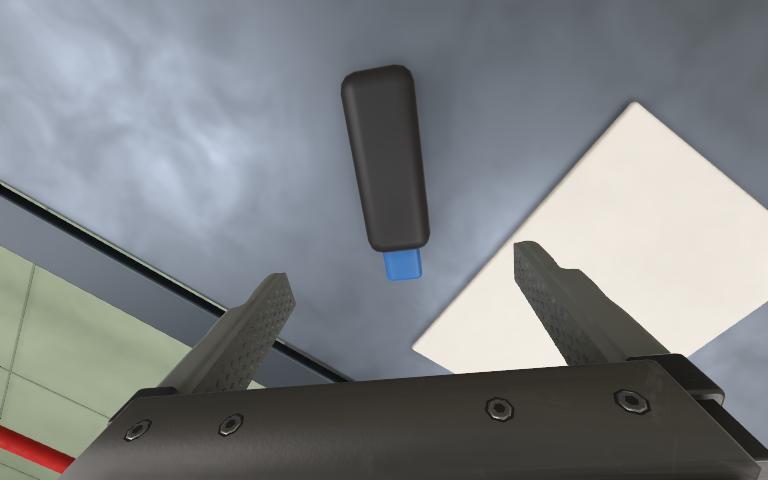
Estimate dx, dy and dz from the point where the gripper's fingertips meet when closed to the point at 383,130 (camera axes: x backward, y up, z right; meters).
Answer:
(-0.049, 0.089, -0.007)

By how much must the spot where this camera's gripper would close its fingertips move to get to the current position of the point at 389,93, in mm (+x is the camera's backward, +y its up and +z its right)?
(-41, 110, -3)

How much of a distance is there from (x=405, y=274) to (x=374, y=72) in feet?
0.480

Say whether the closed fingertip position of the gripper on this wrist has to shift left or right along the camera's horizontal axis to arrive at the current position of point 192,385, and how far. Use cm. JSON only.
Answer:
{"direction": "left", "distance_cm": 6.3}

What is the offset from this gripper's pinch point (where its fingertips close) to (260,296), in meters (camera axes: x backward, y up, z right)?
(0.016, -0.007, -0.061)

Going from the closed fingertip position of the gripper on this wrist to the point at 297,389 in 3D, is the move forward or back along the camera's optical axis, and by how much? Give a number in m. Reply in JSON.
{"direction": "back", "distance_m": 0.087}

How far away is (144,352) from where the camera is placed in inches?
56.50

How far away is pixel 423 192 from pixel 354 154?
5.5cm

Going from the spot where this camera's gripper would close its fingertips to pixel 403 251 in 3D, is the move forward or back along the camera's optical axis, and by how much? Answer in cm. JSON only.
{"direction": "forward", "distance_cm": 9.0}

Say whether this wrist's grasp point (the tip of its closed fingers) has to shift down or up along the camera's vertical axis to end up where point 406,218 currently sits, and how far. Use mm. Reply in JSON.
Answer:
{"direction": "up", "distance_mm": 33}

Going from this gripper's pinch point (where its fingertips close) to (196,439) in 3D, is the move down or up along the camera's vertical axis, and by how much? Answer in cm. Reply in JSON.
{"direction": "down", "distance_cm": 2.0}

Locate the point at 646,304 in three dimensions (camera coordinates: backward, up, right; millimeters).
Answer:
(-278, -58, 238)

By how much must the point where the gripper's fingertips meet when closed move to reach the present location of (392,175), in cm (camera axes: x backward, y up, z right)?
(-6.0, 6.2, -0.1)

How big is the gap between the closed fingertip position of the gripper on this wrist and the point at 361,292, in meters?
0.158

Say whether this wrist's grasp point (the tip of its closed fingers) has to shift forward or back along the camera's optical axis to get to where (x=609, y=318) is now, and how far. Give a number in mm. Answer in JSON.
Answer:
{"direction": "back", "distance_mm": 67}

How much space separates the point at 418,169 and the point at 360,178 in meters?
0.041

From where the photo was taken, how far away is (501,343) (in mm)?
306

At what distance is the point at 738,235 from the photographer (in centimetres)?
24.8

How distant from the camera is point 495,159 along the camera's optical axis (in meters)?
0.246

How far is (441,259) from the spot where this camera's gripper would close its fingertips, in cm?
13.9
